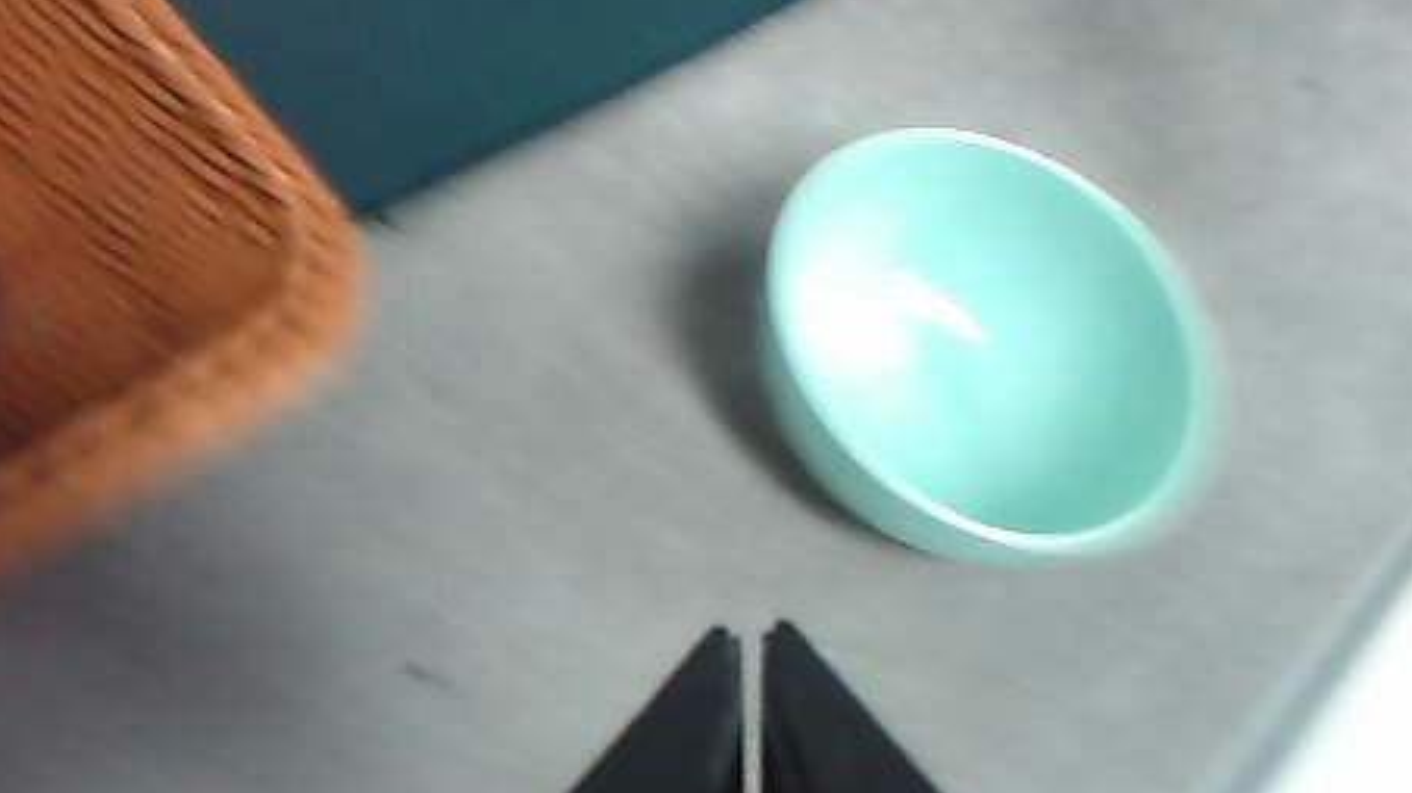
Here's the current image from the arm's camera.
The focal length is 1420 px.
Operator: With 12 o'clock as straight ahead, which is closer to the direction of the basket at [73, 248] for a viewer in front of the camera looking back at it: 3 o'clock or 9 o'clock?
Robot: 3 o'clock
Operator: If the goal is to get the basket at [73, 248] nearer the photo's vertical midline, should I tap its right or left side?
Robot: Left
